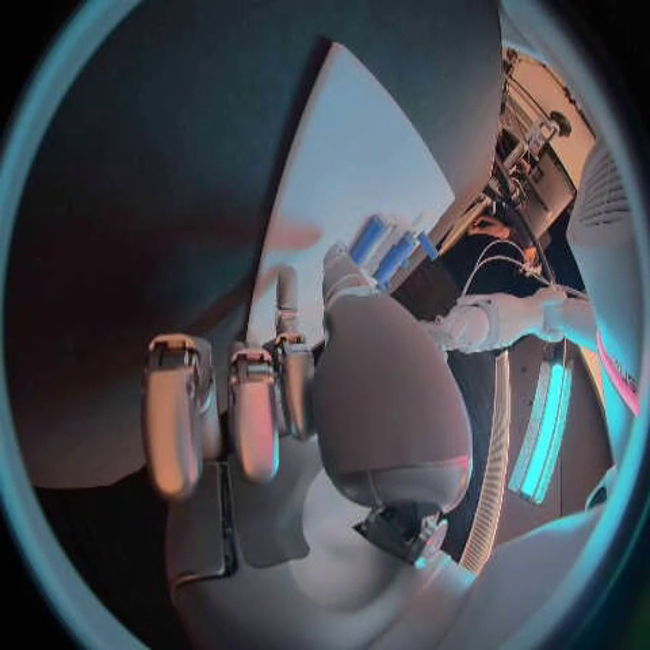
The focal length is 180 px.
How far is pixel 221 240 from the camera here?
0.258ft

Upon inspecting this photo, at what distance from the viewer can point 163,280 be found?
69 millimetres

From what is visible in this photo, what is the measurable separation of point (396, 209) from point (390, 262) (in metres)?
0.051

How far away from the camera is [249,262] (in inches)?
4.14

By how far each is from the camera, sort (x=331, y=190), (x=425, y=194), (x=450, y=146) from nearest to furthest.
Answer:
(x=331, y=190) < (x=450, y=146) < (x=425, y=194)

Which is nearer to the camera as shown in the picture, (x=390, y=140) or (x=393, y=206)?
(x=390, y=140)

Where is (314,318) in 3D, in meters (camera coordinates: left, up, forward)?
(0.008, 0.006, 0.277)

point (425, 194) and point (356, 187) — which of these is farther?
point (425, 194)

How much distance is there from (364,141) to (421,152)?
82 mm

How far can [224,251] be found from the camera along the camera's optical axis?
8.5 cm

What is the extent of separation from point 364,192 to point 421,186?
102 mm

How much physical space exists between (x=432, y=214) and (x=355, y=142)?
267 mm

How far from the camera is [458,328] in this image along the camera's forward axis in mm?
352

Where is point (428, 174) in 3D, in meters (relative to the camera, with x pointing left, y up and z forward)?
(-0.119, 0.133, 0.154)

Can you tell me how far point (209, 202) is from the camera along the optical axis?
0.199ft

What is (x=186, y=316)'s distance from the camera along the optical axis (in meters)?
0.096

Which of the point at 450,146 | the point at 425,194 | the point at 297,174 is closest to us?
the point at 297,174

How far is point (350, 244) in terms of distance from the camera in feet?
0.564

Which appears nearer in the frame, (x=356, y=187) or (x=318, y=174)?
(x=318, y=174)

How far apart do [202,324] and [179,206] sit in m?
0.077

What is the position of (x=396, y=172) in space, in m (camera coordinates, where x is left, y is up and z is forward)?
(-0.064, 0.102, 0.125)

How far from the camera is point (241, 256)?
3.81 inches

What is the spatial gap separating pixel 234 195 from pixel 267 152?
0.067 feet
